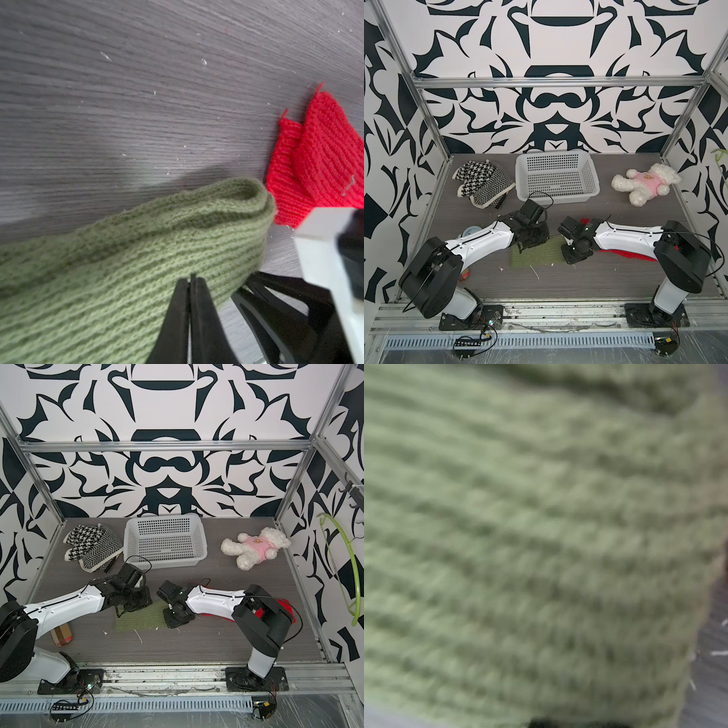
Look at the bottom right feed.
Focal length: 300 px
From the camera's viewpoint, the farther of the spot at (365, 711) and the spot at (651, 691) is the spot at (365, 711).
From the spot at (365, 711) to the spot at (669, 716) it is 12 cm.
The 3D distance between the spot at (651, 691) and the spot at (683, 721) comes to 2 cm.
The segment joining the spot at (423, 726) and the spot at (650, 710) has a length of 9 cm.
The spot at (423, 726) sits 13 cm from the camera.
